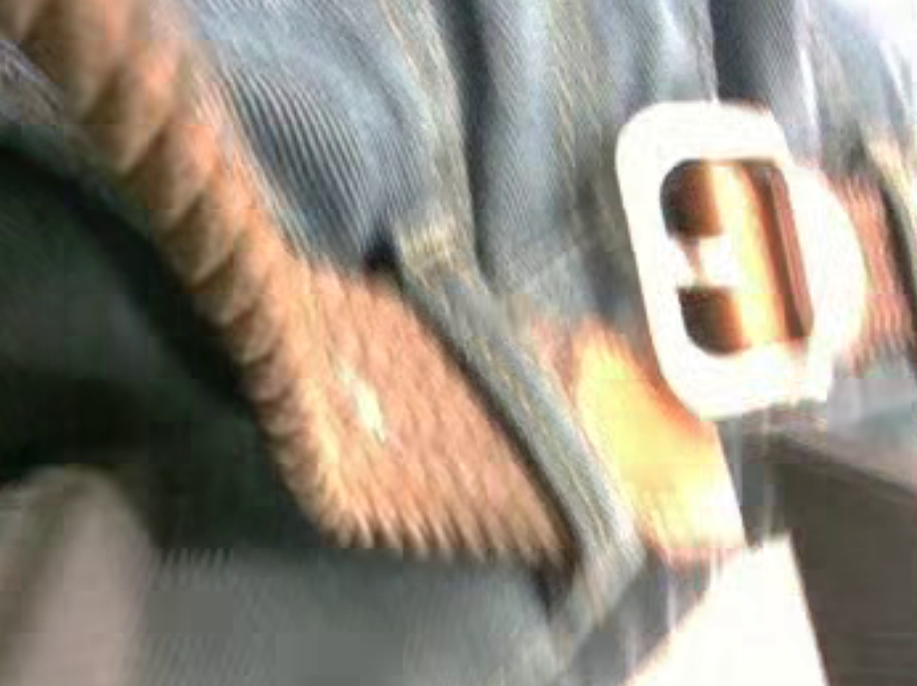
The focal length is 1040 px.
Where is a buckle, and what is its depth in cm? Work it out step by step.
Location: (754, 282)
Edge pixels: (715, 103), (778, 407)
Size in pixels = √((778 − 715)² + (407 − 103)²) = 310 px
Real size ≈ 5.0 cm
Distance = focal length × real size ÷ size in pixels = 1040 × 5.0 ÷ 310 = 16.8 cm
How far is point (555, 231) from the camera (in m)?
0.15
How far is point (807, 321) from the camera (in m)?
0.17
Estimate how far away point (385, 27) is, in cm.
12.9
